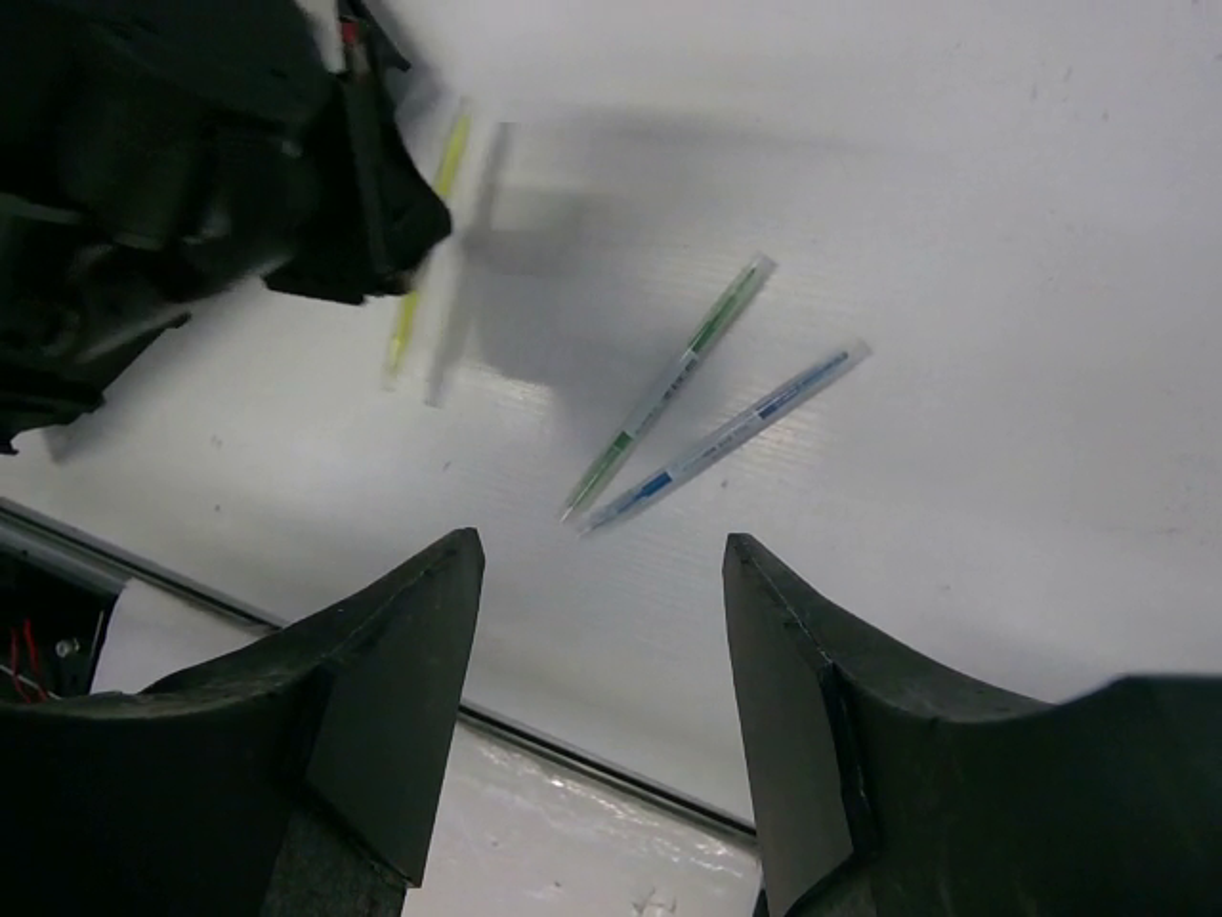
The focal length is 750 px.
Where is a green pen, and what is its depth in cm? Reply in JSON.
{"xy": [749, 281], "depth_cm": 33.7}
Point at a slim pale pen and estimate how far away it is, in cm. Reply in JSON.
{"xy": [812, 381], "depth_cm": 32.3}
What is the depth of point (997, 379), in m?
0.30
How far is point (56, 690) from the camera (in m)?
0.47
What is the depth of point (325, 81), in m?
0.17
